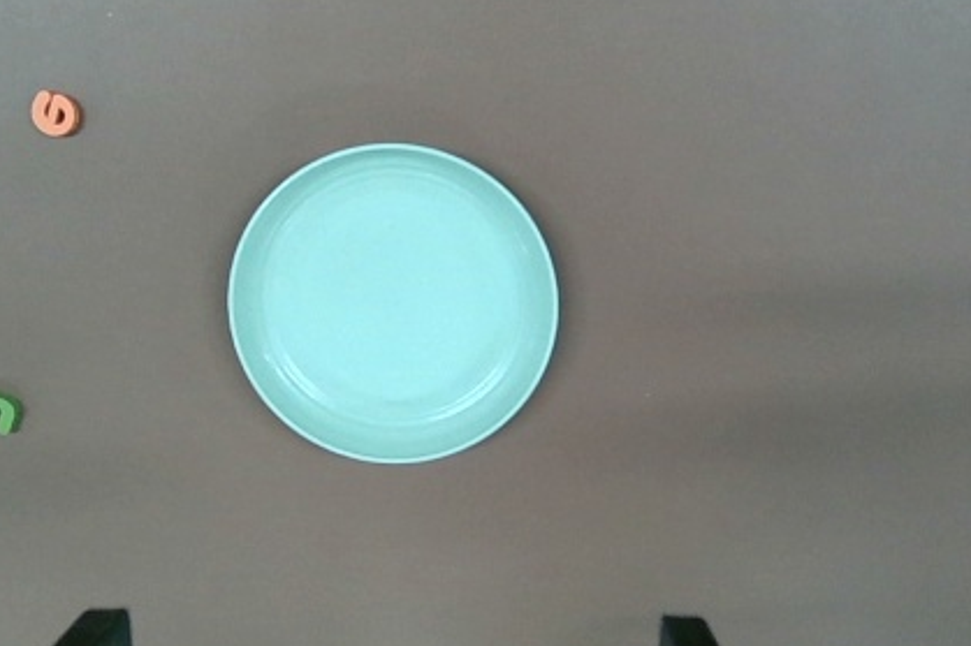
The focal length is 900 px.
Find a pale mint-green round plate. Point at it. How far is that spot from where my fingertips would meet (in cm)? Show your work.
Where the fingertips would meet: at (403, 635), depth ~ 16.4 cm
Pale mint-green round plate: at (392, 276), depth ~ 55.7 cm
Forward = object depth - fingertip depth = 55.7 - 16.4 = 39.3 cm
Right of the fingertips ~ -3.2 cm
Down from the fingertips ~ -8.0 cm
Total distance = sqrt(forward**2 + right**2 + down**2) = sqrt(39.3**2 + (-3.2)**2 + (-8.0)**2) = 40.2 cm
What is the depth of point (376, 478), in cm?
59.0
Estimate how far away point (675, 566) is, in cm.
60.3
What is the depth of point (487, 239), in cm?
55.0
